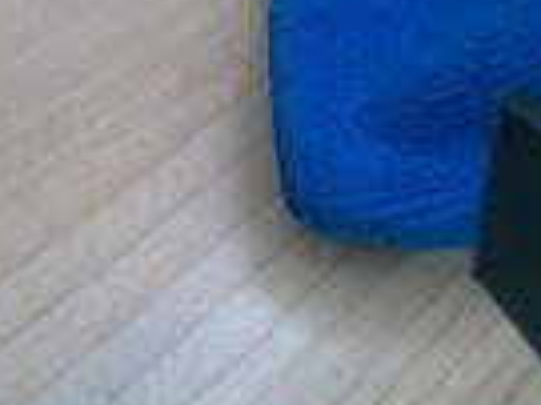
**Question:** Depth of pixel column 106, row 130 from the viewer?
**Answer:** Approximately 7.1 inches.

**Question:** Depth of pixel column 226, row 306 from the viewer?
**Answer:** Approximately 6.5 inches.

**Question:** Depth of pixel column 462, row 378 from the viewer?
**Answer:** Approximately 6.6 inches.

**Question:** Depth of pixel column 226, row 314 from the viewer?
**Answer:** Approximately 6.5 inches.

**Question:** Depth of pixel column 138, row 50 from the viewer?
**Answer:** Approximately 7.6 inches.

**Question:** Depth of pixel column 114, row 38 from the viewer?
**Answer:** Approximately 7.7 inches.

